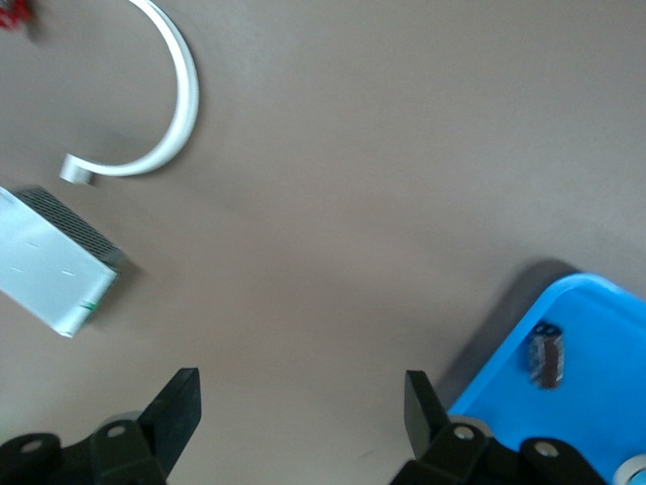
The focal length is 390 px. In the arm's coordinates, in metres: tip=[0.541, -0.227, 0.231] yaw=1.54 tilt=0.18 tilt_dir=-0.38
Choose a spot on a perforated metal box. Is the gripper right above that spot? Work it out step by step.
Perforated metal box: pixel (59, 263)
Spot straight below the gripper: (330, 248)
Offset right in the picture ≈ -0.263 m
Offset up in the picture ≈ -0.003 m
Picture right, in the arm's axes = (cos(yaw), sin(yaw)) = (cos(1.54), sin(1.54)) = (0.031, 1.000)
Picture up, in the arm's axes = (-sin(yaw), cos(yaw)) = (-1.000, 0.031)
Move = offset right × picture right + offset up × picture up = -0.263 × (0.031, 1.000) + (-0.003) × (-1.000, 0.031) = (-0.005, -0.263) m
Target = tip + move = (0.541, -0.227) + (-0.005, -0.263) = (0.536, -0.490) m
Length of the move = √((-0.005)² + (-0.263)²) = 0.263 m
Lined up (within 0.02 m)? 0.263 ≥ 0.02, so no
